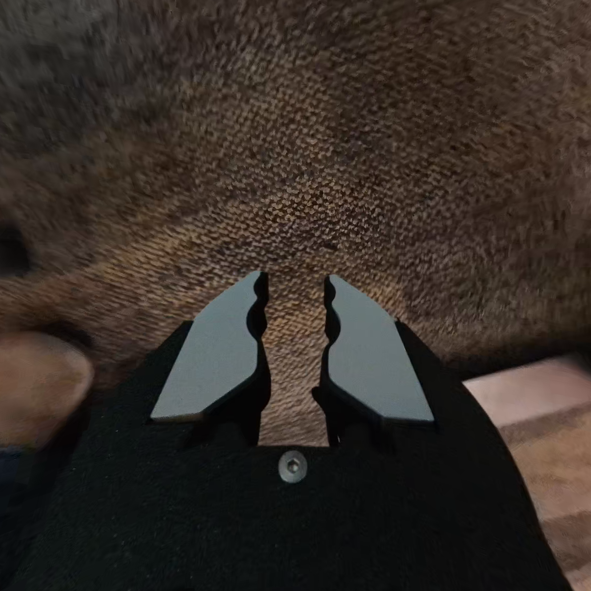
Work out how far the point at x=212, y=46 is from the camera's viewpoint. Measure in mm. Roughly 222 mm
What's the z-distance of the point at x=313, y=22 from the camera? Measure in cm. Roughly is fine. Roughly 22 cm
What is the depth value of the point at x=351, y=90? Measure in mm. Roughly 233 mm
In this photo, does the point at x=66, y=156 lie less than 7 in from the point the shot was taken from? No
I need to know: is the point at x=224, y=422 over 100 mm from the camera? No
